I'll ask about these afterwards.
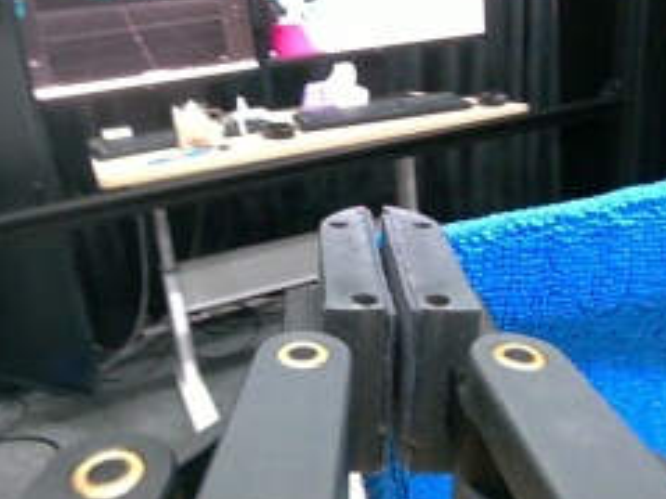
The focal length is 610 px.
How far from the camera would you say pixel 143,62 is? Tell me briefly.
Approximately 1.45 meters.
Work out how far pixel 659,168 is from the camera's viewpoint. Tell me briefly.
The depth is 1.46 meters.
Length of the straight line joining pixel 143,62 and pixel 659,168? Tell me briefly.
My estimate is 1.27 meters.
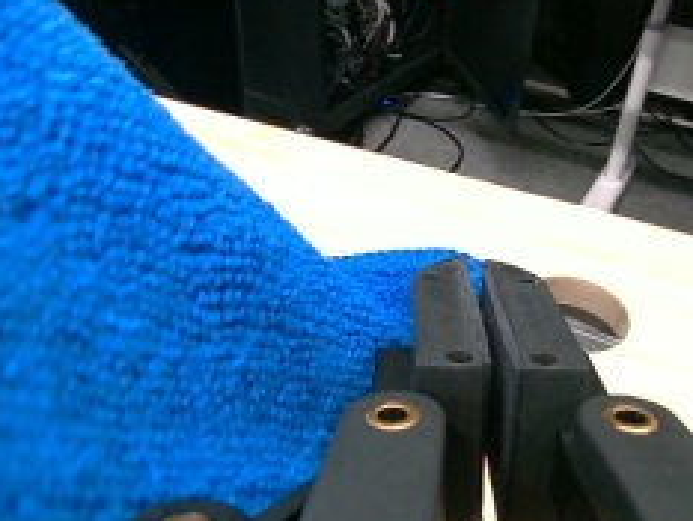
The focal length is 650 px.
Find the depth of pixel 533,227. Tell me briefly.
I'd estimate 0.32 meters.
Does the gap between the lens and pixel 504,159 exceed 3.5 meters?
No
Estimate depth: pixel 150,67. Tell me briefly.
1.53 meters.
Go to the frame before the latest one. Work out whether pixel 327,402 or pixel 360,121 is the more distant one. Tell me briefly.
Pixel 360,121 is deeper.
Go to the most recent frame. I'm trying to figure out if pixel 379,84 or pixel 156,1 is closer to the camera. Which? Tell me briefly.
It looks like pixel 156,1 is nearer.
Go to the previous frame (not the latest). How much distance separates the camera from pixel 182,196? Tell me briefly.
I'd say 1.05 meters.
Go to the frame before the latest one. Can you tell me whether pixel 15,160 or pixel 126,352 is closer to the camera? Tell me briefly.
pixel 15,160
